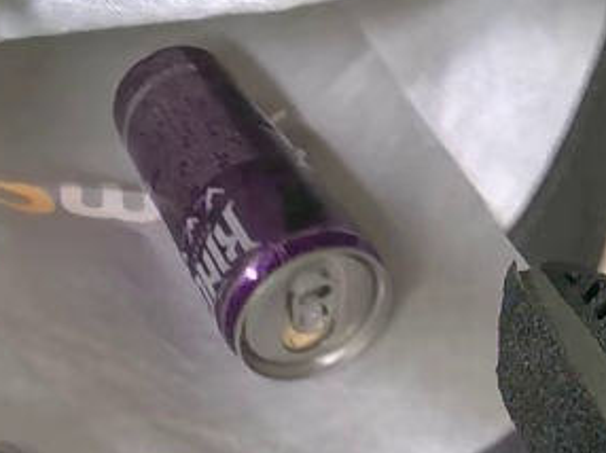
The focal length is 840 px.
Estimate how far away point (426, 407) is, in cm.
25.3
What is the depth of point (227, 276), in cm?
25.4
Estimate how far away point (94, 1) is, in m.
0.191
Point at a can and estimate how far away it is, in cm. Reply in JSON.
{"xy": [291, 280], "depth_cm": 25.2}
